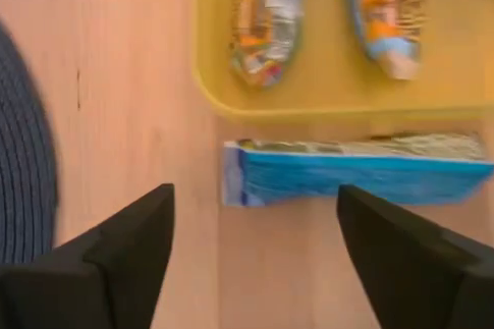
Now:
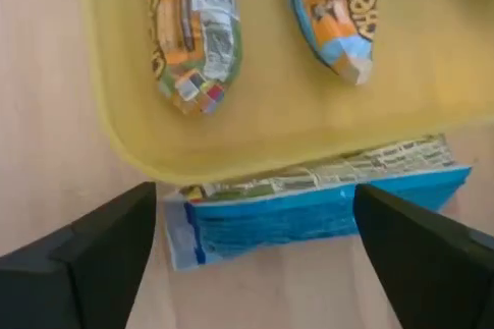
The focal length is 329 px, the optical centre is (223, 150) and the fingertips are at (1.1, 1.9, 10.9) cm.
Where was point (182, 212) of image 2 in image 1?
[236, 157]
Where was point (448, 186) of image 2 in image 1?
[470, 176]
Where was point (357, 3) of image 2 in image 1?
[406, 10]
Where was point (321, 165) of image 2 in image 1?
[352, 141]
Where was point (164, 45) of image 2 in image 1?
[241, 31]
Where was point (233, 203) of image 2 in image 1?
[275, 153]
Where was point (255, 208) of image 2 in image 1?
[291, 160]
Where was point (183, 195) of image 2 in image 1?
[239, 145]
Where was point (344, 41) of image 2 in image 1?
[389, 41]
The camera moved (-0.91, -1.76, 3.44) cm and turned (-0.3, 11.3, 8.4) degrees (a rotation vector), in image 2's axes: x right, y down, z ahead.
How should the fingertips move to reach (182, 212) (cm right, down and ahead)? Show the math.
Same point in image 1: (236, 157)
Lens distortion: small
Corrected for the turn = (236, 157) rotated by (0.3, -11.3, -8.4) degrees = (172, 158)
Shift in y = 158 - 212 = -54 px
Pixels from centre = 158 - 150 = 8 px
Depth = (focal length * move down - pixels from centre * move ahead) / shift = (329 * (-1.76) - 8 * 3.44) / (-54) = (-579.04 - 27.52) / (-54) = -606.56 / (-54) = 11.2 cm
Right of the camera = (x - centre x) * depth / focal length = (182 - 223) * 11.2 / 329 = -1.4 cm
Down from the camera = (y - centre y) * depth / focal length = (212 - 150) * 11.2 / 329 = 2.1 cm
From the fingertips = (right, down, depth) - fingertips = (-1.4, 2.1, 11.2) - (1.1, 1.9, 10.9) = (-2.5, 0.2, 0.3) cm
Between the fingers? maybe
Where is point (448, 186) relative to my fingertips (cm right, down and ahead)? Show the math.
Same point in image 1: (470, 176)
Lens distortion: small
Corrected for the turn = (470, 176) rotated by (0.3, -11.3, -8.4) degrees = (382, 144)
Shift in x = 382 - 448 = -66 px
Pixels from centre = 382 - 223 = 159 px
Depth = (focal length * move right - pixels from centre * move ahead) / shift = (329 * (-0.91) - 159 * 3.44) / (-66) = (-299.39 - 546.96) / (-66) = -846.35 / (-66) = 12.8 cm
Right of the camera = (x - centre x) * depth / focal length = (448 - 223) * 12.8 / 329 = 8.8 cm
Down from the camera = (y - centre y) * depth / focal length = (186 - 150) * 12.8 / 329 = 1.4 cm
From the fingertips = (right, down, depth) - fingertips = (8.8, 1.4, 12.8) - (1.1, 1.9, 10.9) = (7.7, -0.5, 1.9) cm
Between the fingers? no
